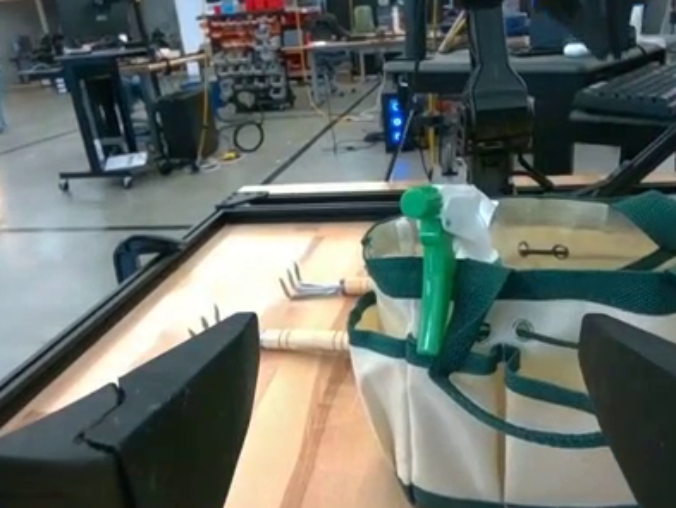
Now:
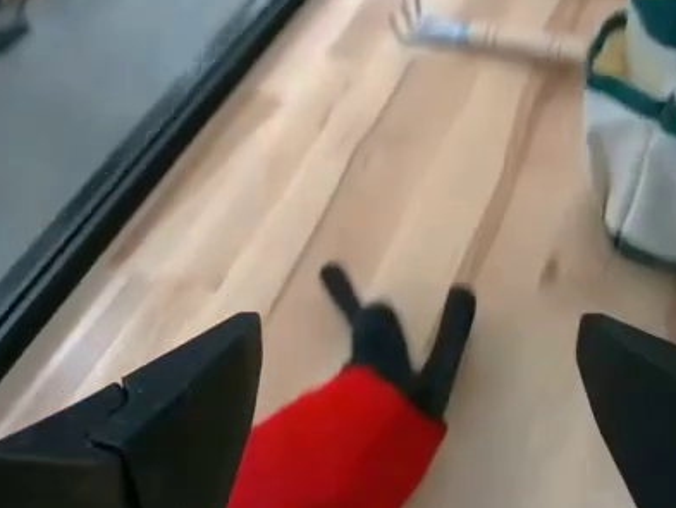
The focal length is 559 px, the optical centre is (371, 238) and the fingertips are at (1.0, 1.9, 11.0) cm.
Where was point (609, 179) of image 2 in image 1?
[390, 427]
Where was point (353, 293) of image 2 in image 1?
out of view
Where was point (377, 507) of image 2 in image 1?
out of view
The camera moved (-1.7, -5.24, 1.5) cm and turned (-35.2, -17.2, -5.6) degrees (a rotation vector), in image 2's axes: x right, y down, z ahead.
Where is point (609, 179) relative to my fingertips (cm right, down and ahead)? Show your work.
In image 1: (390, 427)
Lens distortion: small
With the camera's turn undone = (390, 427) rotated by (35.2, 17.2, 5.6) degrees = (567, 81)
Disparity in y = 81 - 179 = -98 px
Pixels from centre = 81 - 238 = -157 px
Depth = (focal length · move down - pixels from centre · move ahead) / disparity = (559 · (-5.24) - (-157) · 1.5) / (-98) = (-2929.16 - (-235.5)) / (-98) = -2693.66 / (-98) = 27.5 cm
Right of the camera = (x - centre x) · depth / focal length = (609 - 371) · 27.5 / 559 = 11.7 cm
Down from the camera = (y - centre y) · depth / focal length = (179 - 238) · 27.5 / 559 = -2.9 cm
Offset = (right, down, depth) - fingertips = (11.7, -2.9, 27.5) - (1.0, 1.9, 11.0) = (10.7, -4.8, 16.5) cm
Between the fingers? no
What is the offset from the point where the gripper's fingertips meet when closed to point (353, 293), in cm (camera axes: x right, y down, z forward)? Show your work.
In image 1: out of view, so can't triangulate
Depth by eye ≈ 29.8 cm
Right of the camera = (x - centre x) · depth / focal length = (353 - 371) · 29.8 / 559 = -1.0 cm
Down from the camera = (y - centre y) · depth / focal length = (293 - 238) · 29.8 / 559 = 2.9 cm
Offset = (right, down, depth) - fingertips = (-1.0, 2.9, 29.8) - (1.0, 1.9, 11.0) = (-2.0, 1.0, 18.8) cm
Between the fingers? no
